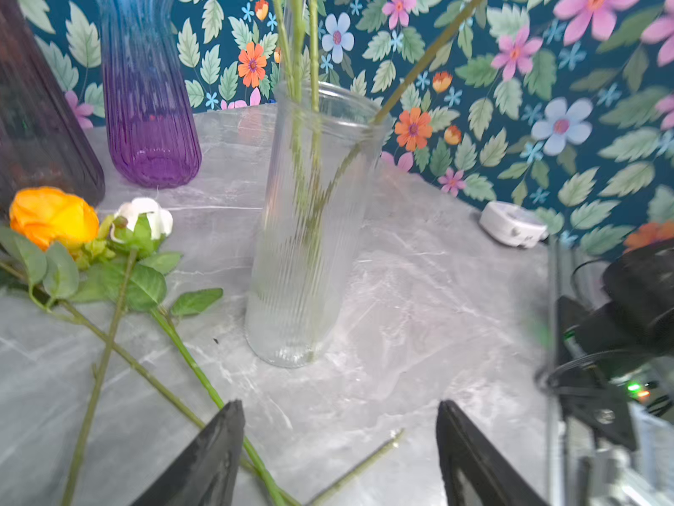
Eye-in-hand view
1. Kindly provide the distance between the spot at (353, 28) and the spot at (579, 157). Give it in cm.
Around 53.0 cm.
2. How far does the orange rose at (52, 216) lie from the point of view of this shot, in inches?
Around 9.9 in.
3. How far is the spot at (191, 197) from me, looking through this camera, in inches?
Around 15.4 in.
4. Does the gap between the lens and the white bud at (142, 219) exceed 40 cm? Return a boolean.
False
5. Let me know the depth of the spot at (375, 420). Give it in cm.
Around 23.9 cm.
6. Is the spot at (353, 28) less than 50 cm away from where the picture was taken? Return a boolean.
False
